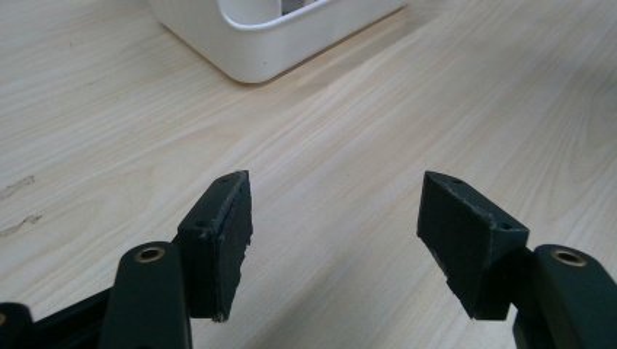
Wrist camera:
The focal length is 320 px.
Query: what is distance of pixel (560,159) to the camera
A rough figure will do.
Result: About 21cm.
Query: Can you tell me which is farther away, pixel (204,90) or pixel (365,256)?
Result: Pixel (204,90) is further.
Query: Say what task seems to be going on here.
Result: The gripper is open and holding nothing, perhaps moving near the container, but the exact task isn't clear.
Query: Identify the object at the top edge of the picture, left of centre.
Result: It is a white plastic container with rounded corners, only partly in view.
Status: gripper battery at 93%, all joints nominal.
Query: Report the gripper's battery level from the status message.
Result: The gripper's battery is at 93%.
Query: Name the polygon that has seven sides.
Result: A heptagon.
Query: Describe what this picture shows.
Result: Two black gripper jaws are held open above a pale wood-grain surface, with part of a white container visible at the top.
Query: Are the camera and pixel (26,55) more than 53cm apart? Answer yes or no.
Result: No
Query: What depth would a depth sensor at the camera report for the bare table at pixel (349,124)? A rough figure will do.
Result: I'd estimate 22cm.
